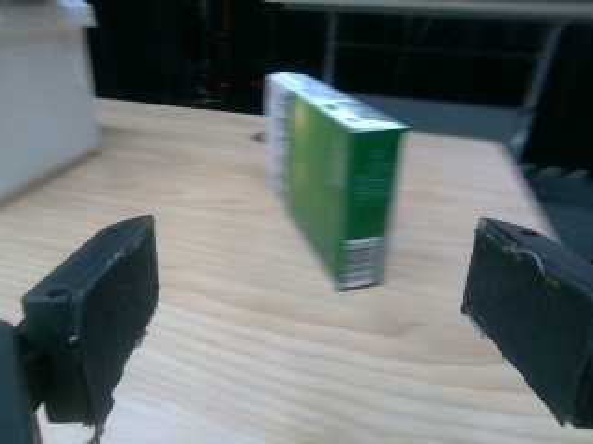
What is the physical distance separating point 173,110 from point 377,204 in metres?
0.429

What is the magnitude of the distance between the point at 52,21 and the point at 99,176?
124 mm

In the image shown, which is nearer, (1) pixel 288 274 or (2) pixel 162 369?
(2) pixel 162 369

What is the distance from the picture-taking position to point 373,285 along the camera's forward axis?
0.760ft

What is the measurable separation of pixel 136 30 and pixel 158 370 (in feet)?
5.109

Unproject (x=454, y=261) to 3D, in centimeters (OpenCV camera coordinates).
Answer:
(9.9, 2.5, 26.0)

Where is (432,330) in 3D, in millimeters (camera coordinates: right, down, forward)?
(67, 54, 204)

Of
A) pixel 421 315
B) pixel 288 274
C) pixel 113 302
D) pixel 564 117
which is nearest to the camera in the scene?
pixel 113 302

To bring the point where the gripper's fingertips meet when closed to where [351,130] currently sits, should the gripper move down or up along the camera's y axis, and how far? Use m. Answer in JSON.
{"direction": "up", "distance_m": 0.049}

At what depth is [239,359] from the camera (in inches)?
7.03

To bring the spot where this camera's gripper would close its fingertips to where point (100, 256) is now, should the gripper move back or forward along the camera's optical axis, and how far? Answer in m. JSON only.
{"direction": "back", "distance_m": 0.038}

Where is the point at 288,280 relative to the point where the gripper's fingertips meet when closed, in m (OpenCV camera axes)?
(-0.007, 0.025, 0.118)

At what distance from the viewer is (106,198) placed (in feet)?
1.003

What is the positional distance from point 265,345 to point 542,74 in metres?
1.705

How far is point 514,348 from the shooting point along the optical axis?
8.5 cm

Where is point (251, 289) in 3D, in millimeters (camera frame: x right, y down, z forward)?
(-25, 37, 221)

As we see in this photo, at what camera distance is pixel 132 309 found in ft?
0.269

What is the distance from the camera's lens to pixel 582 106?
5.052ft

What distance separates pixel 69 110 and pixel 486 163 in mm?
403

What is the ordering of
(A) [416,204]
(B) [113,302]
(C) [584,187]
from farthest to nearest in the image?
(C) [584,187] > (A) [416,204] > (B) [113,302]

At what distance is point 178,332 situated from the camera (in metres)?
0.190

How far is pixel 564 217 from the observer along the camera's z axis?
1725 millimetres

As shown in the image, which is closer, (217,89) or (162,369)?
(162,369)

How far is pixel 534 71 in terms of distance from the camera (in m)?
1.520

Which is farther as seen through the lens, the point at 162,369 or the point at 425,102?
the point at 425,102

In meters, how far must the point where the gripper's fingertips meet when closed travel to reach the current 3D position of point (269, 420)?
0.081

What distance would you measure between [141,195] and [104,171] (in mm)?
66
